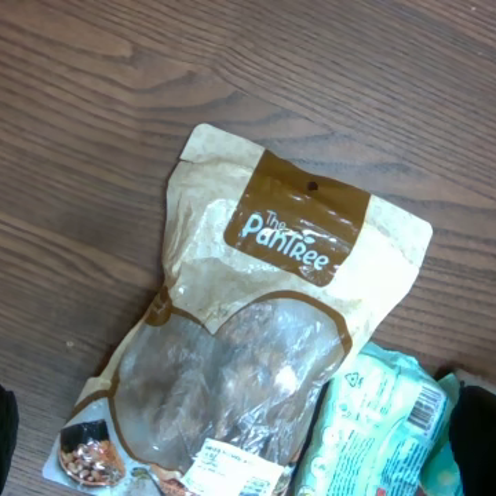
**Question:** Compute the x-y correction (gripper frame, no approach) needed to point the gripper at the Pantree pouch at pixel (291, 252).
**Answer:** To line the gripper up with the Pantree pouch at pixel (291, 252) in its own frame, it should move 3.6 cm right and 4.0 cm down.

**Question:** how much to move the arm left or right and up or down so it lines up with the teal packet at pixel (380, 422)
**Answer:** Translate 9.4 cm right and 14.1 cm down.

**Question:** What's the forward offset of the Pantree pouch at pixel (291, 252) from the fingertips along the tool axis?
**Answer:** The Pantree pouch at pixel (291, 252) is 15.4 cm ahead.

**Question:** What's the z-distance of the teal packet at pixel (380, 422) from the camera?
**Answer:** It's about 27.0 cm away.

